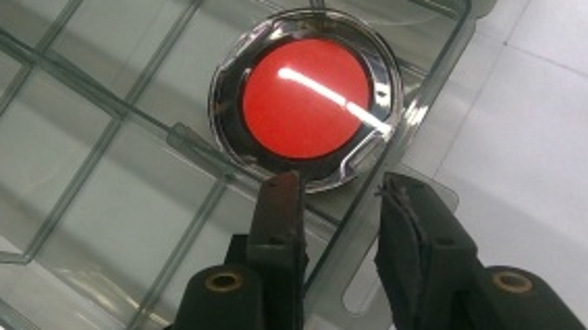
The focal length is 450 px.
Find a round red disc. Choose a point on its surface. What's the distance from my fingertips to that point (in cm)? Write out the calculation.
Where the fingertips would meet: at (342, 227), depth ≈ 11.2 cm
Round red disc: at (308, 79), depth ≈ 13.1 cm
Forward = object depth - fingertip depth = 13.1 - 11.2 = 1.9 cm
Right of the fingertips ≈ -0.8 cm
Down from the fingertips ≈ -4.2 cm
Straight-line distance = √(forward² + right² + down²) = √(1.9² + (-0.8)² + (-4.2)²) = 4.7 cm
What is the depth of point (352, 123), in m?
0.12
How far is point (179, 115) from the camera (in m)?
0.16
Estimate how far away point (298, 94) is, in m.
0.13
